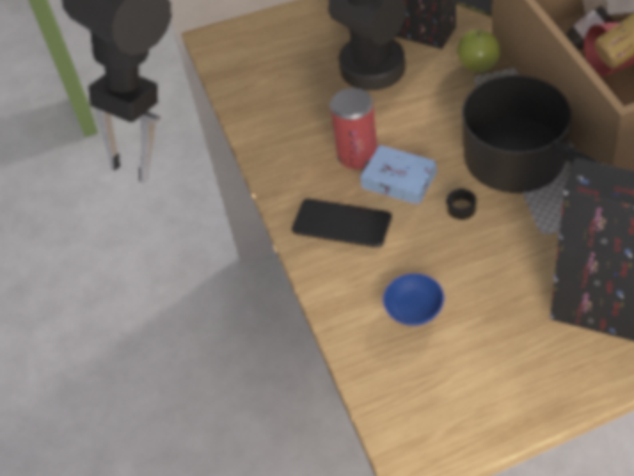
Question: Depth of the phone at (x=341, y=222) from the viewer, in meters? Format: JSON
Answer: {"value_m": 1.55}

Question: How far from the camera would you say the bowl at (x=412, y=299) is, in meters? Format: JSON
Answer: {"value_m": 1.45}

Question: In this picture, how far from the camera is the point at (x=375, y=231), in meters? Format: JSON
Answer: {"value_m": 1.53}

